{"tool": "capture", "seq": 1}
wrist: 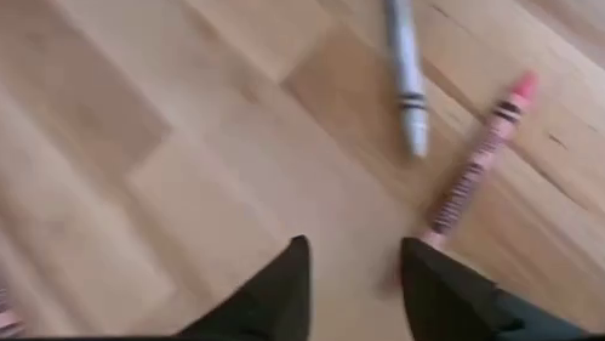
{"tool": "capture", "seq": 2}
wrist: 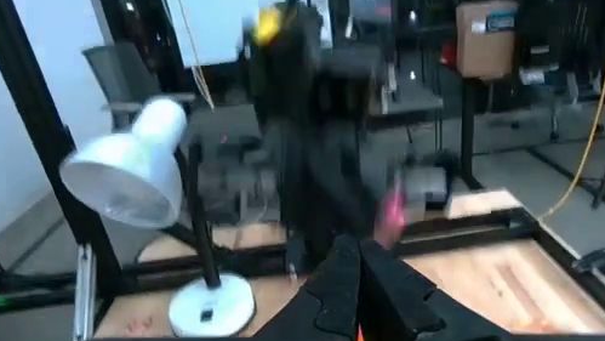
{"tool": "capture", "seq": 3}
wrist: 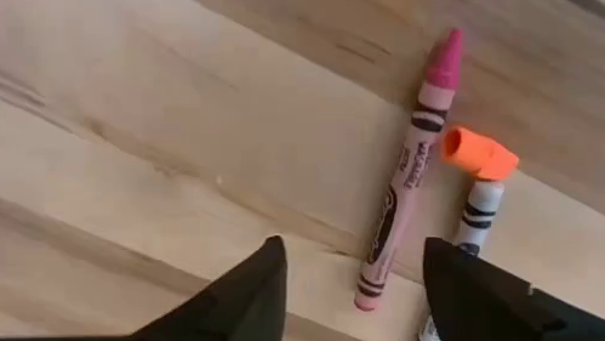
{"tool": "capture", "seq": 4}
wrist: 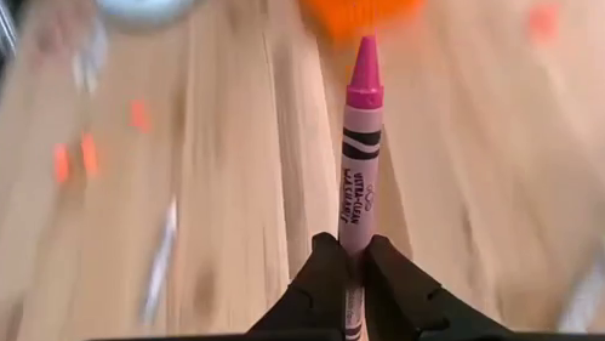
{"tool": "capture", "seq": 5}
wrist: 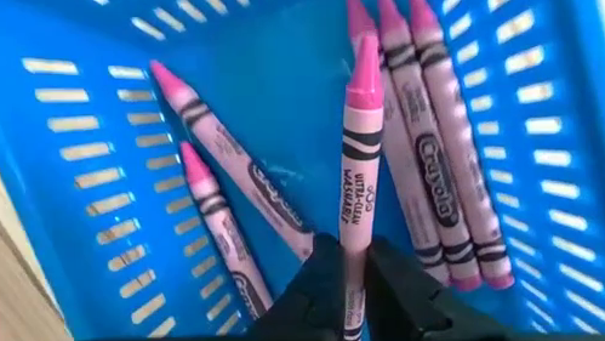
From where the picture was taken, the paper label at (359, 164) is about 8.9 cm away.
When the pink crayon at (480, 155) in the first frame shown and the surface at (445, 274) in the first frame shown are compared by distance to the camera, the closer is the surface at (445, 274) in the first frame shown.
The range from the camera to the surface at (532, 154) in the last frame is 8.9 cm.
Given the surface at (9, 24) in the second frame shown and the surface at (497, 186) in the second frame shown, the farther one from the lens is the surface at (497, 186) in the second frame shown.
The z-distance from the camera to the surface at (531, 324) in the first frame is 5.8 cm.
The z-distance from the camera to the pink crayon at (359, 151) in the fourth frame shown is 8.8 cm.
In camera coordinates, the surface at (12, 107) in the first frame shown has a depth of 19.2 cm.
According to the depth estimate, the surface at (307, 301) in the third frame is 14.4 cm from the camera.
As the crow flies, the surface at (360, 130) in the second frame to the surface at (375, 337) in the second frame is 20.9 cm.
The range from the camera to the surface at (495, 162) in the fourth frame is 28.2 cm.
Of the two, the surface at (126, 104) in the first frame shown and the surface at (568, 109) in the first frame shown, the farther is the surface at (126, 104) in the first frame shown.
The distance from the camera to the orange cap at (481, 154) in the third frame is 10.1 cm.
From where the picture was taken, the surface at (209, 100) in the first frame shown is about 17.4 cm away.
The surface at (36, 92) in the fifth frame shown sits 9.0 cm from the camera.
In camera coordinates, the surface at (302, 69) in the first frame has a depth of 16.8 cm.
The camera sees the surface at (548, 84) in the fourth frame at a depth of 30.0 cm.
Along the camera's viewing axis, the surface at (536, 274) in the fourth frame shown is 24.1 cm out.
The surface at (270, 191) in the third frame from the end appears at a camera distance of 12.4 cm.
